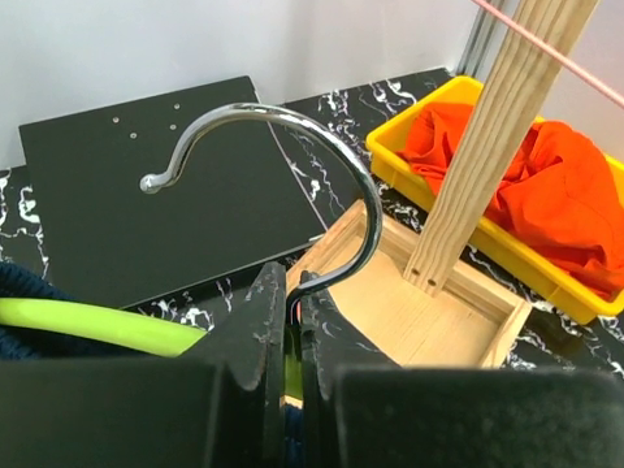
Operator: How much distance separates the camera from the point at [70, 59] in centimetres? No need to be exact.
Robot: 62 cm
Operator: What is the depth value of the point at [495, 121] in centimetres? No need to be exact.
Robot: 42 cm
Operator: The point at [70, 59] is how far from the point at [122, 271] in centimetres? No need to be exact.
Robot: 28 cm
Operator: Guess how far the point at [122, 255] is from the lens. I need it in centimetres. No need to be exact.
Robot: 58 cm
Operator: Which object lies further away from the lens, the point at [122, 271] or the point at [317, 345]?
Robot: the point at [122, 271]
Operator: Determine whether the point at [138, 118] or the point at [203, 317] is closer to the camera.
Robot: the point at [203, 317]
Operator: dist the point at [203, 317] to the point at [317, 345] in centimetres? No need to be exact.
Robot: 51 cm
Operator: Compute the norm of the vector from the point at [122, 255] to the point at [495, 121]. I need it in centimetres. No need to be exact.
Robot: 42 cm
